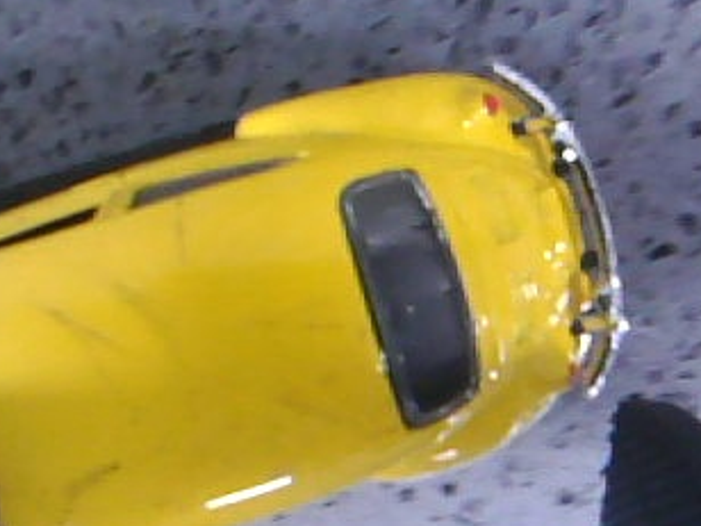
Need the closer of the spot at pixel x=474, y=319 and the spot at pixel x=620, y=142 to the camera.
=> The spot at pixel x=474, y=319 is the nearer one.
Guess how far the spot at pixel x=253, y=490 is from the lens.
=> The camera is 11.4 cm from the spot at pixel x=253, y=490.
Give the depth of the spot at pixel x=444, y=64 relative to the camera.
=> Approximately 14.4 cm.
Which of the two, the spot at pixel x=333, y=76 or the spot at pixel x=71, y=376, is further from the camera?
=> Looks like the spot at pixel x=333, y=76.
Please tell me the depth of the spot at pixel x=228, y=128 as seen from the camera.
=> About 12.7 cm from the camera.
